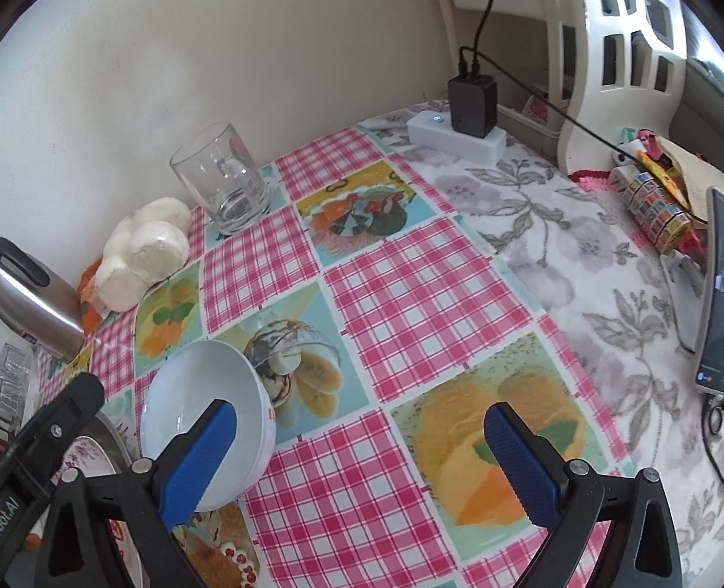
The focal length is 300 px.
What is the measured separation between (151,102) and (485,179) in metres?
0.452

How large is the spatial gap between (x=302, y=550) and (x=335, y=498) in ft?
0.155

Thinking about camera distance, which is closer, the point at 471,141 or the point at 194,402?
the point at 194,402

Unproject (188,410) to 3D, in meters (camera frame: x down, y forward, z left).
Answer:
(0.085, 0.185, 0.130)

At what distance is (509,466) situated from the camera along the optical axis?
0.260ft

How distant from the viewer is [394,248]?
0.825 ft

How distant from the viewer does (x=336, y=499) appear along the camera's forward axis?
0.516 feet

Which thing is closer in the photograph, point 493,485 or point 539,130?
point 493,485

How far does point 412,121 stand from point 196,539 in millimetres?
480

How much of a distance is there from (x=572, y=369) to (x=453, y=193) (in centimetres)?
19.1

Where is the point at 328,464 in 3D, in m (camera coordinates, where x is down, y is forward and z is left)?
(0.110, 0.171, 0.021)

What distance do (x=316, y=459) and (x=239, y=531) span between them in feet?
0.288

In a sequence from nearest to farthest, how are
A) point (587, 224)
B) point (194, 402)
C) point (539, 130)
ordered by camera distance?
1. point (194, 402)
2. point (587, 224)
3. point (539, 130)

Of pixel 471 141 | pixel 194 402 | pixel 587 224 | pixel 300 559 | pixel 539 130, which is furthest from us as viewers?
pixel 539 130

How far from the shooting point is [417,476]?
155 millimetres

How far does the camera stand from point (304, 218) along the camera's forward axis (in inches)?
11.92

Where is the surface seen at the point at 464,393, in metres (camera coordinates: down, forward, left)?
(0.062, 0.175, -0.066)

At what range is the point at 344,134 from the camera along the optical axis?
380mm

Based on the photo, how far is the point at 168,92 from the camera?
285mm

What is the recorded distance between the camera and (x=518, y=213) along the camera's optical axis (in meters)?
0.243

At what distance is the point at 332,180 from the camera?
32.8cm

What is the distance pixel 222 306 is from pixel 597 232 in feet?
1.189

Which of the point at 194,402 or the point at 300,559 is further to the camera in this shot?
the point at 194,402
